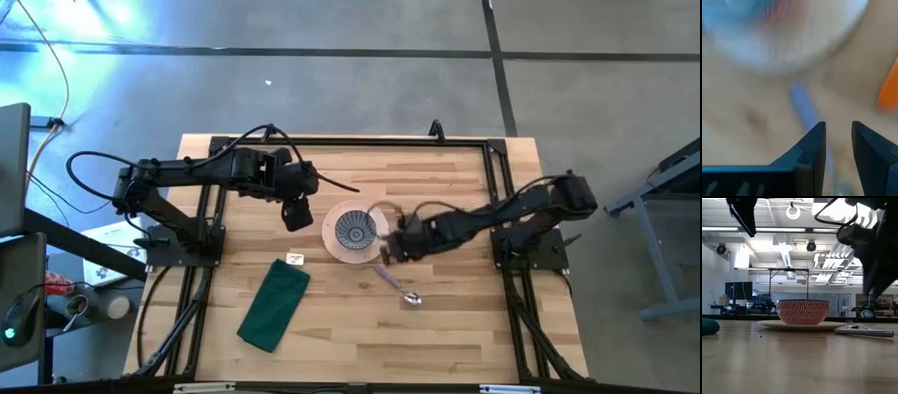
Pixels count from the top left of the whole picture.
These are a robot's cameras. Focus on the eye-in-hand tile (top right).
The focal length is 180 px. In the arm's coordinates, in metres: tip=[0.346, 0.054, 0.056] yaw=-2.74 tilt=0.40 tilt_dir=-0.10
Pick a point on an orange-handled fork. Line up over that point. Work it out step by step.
Orange-handled fork: pixel (894, 82)
Where the gripper would land: (859, 106)
Offset right in the picture ≈ 0.031 m
Offset up in the picture ≈ 0.025 m
Picture right, in the arm's axes = (cos(yaw), sin(yaw)) = (cos(-2.74), sin(-2.74)) = (-0.920, -0.391)
Picture up, in the arm's axes = (-sin(yaw), cos(yaw)) = (0.391, -0.920)
Move = offset right × picture right + offset up × picture up = 0.031 × (-0.920, -0.391) + 0.025 × (0.391, -0.920) = (-0.019, -0.035) m
Target = tip + move = (0.346, 0.054) + (-0.019, -0.035) = (0.327, 0.019) m
Distance to move = √((-0.019)² + (-0.035)²) = 0.040 m
Lined up already (within 0.02 m)? 0.040 ≥ 0.02, so no
